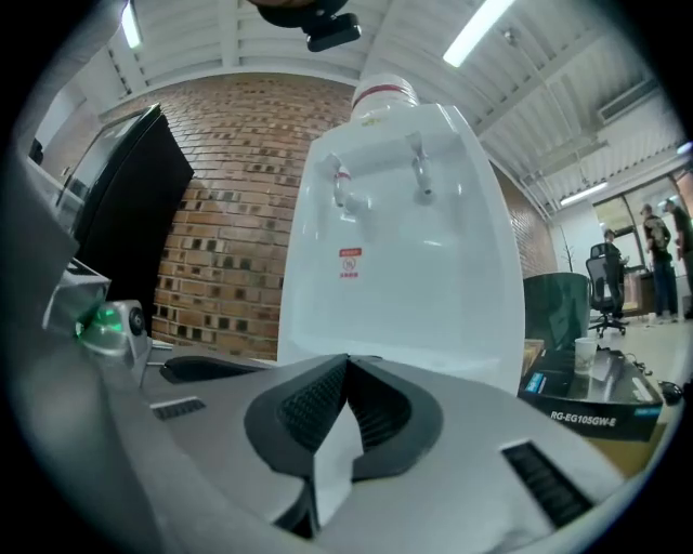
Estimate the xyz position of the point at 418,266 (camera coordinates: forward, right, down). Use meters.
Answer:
(0.187, 0.086, -0.007)

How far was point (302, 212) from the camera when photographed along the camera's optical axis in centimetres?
24.6

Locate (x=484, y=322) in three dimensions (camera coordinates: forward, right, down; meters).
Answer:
(0.133, 0.140, 0.052)

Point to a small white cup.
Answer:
(585,353)

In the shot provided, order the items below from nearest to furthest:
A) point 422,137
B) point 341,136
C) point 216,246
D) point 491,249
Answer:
1. point 491,249
2. point 422,137
3. point 341,136
4. point 216,246

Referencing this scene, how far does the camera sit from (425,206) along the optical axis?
0.644 ft

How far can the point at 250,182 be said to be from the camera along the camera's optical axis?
631 millimetres

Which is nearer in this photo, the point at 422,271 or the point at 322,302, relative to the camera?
the point at 422,271

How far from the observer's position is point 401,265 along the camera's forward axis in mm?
196

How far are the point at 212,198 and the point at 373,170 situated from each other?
2.429 ft

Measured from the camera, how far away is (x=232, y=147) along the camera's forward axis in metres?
0.63

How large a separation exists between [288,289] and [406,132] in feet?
0.96

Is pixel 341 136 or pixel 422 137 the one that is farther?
pixel 341 136

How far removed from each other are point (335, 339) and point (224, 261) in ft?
1.95

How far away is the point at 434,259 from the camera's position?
0.592 ft

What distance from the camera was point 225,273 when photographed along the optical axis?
0.55 m

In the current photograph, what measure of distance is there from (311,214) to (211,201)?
66.6 cm

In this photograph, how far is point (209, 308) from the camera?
510 millimetres
